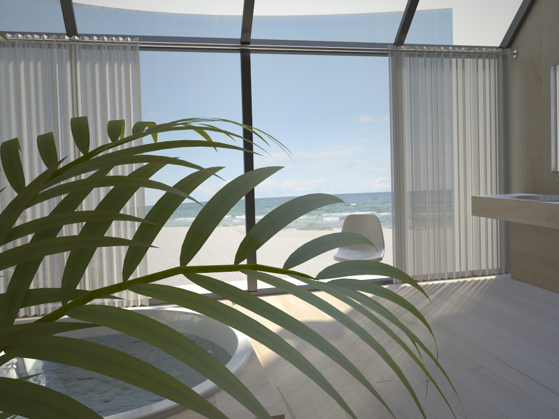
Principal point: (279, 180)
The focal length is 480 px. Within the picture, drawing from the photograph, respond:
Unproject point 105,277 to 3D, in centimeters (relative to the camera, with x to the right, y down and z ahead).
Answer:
(-133, 74, 370)

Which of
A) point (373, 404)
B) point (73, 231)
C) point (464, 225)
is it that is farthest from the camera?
point (464, 225)

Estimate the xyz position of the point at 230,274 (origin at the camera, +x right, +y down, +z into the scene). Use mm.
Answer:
(-1453, 2786, 14371)

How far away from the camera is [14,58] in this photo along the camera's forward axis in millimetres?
3548

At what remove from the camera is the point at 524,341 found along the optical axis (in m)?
2.88

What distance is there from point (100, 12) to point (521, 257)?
1238cm

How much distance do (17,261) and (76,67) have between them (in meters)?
3.65

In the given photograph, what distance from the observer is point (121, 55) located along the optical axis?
3.68 m

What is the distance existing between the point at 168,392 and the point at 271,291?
3.96 metres

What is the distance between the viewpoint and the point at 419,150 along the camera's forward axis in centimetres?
423

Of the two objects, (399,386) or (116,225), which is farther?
(116,225)

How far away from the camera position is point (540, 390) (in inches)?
89.6

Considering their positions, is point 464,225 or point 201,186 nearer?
point 464,225

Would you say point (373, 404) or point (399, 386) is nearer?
point (373, 404)

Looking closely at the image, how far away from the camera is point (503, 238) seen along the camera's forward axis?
14.6 feet

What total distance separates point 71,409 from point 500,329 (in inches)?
133

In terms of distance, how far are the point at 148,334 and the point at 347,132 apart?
47.4ft

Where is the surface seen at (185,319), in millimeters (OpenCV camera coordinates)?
(-609, 904, 3144)

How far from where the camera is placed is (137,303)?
12.2 ft

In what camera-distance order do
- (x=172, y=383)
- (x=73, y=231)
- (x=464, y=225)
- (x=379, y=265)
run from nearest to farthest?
1. (x=172, y=383)
2. (x=379, y=265)
3. (x=73, y=231)
4. (x=464, y=225)

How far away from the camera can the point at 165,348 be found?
25cm

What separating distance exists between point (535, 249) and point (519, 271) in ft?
0.98

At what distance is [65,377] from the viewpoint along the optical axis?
2519mm
